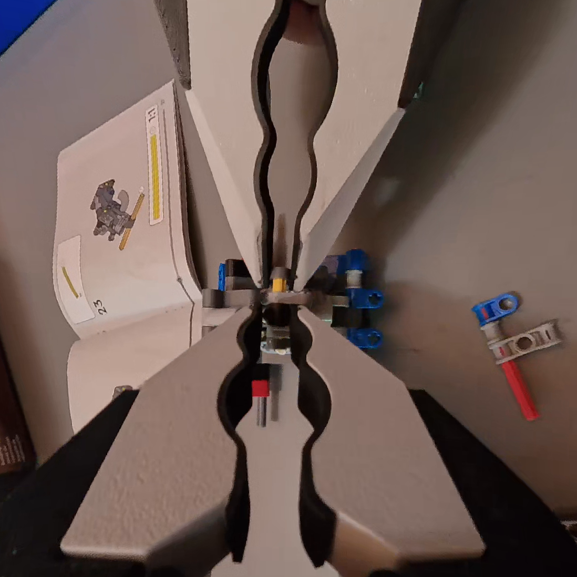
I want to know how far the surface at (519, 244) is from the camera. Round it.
7 in.
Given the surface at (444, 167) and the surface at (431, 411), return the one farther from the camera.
The surface at (444, 167).
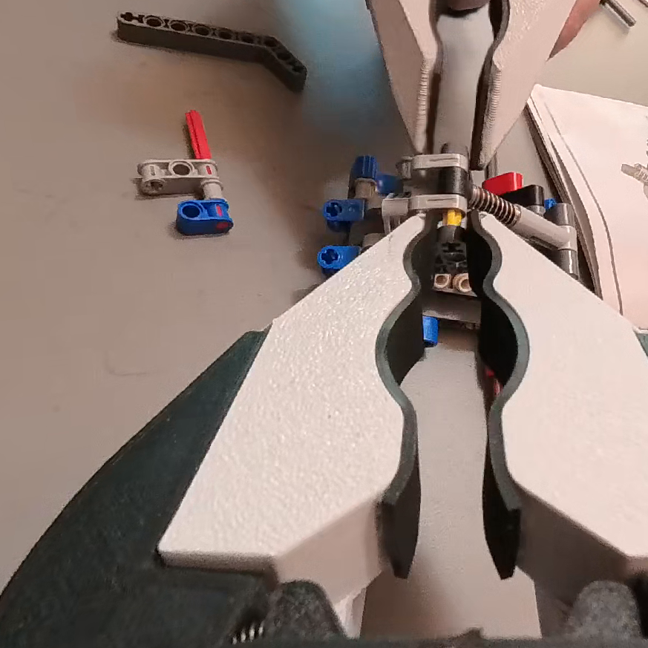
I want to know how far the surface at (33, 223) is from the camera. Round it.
7 in.
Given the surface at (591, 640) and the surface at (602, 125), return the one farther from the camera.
The surface at (602, 125).
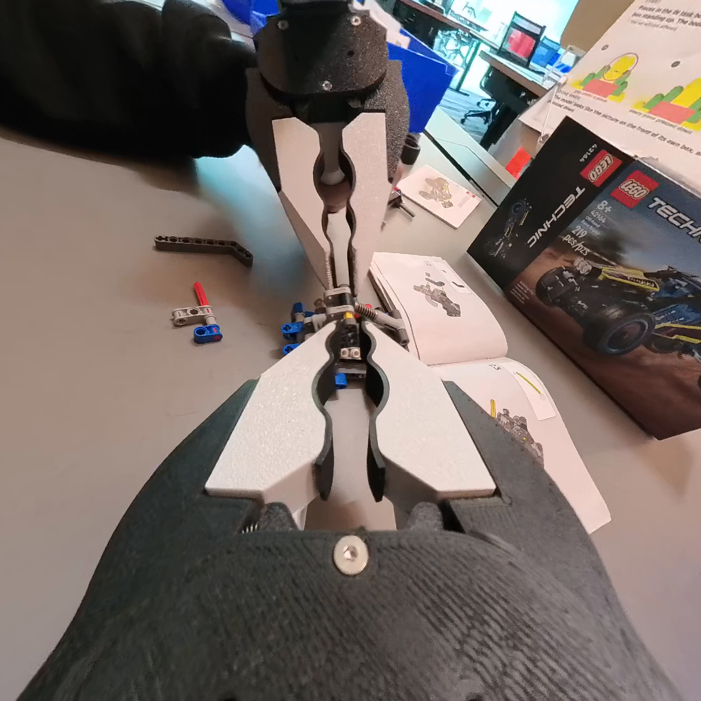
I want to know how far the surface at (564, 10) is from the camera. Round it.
136 in.
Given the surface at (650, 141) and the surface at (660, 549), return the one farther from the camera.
The surface at (650, 141).
